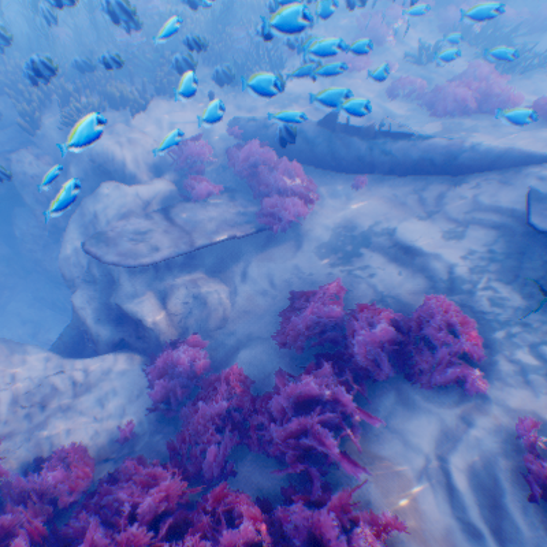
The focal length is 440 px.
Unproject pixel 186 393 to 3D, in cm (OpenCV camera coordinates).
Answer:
(-147, 202, 710)

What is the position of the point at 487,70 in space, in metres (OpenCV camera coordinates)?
(6.05, -5.75, 13.78)

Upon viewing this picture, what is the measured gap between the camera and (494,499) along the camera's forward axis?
4.81 meters

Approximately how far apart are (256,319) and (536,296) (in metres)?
4.39

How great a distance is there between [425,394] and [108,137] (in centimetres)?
1064

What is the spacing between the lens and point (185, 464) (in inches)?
231

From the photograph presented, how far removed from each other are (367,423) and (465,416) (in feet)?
3.81

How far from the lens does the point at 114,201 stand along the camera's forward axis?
35.0 feet

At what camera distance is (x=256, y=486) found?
5.48 meters

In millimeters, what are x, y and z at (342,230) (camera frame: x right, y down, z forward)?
(1355, -833, 9173)

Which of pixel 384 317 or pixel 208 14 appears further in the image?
pixel 208 14

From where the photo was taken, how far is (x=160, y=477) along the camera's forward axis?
5.49 meters

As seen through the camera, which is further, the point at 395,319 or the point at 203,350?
the point at 203,350

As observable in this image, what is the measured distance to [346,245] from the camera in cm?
880

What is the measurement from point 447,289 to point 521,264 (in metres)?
1.09

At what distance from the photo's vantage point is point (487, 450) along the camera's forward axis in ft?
17.1

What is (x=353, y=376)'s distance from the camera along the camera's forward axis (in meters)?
6.40

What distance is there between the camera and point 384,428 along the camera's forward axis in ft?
18.4

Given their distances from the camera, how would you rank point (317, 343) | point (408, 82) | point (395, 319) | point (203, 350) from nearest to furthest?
point (395, 319)
point (317, 343)
point (203, 350)
point (408, 82)

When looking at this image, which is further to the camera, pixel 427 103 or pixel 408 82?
pixel 408 82

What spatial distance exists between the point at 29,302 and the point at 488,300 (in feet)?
49.4

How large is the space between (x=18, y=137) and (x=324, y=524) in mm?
13582

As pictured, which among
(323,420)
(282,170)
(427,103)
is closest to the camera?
(323,420)
